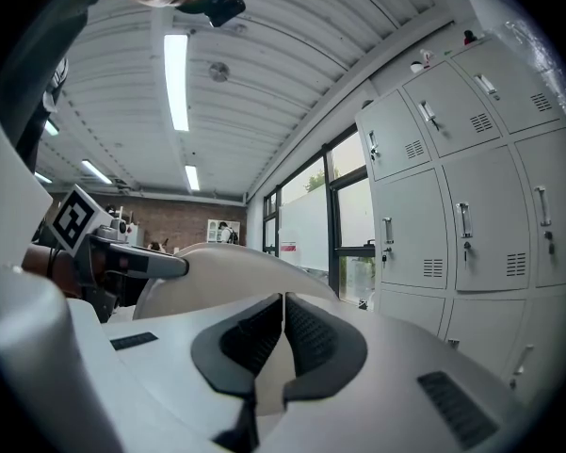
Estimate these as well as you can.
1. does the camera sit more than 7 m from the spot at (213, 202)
No.
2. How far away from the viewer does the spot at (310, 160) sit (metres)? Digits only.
2.35
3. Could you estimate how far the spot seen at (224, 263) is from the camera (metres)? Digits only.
0.18
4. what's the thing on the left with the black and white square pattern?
it's a fiducial marker tag, the kind cameras use for tracking.
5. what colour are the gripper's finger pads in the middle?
black
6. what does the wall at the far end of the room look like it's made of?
brown brick
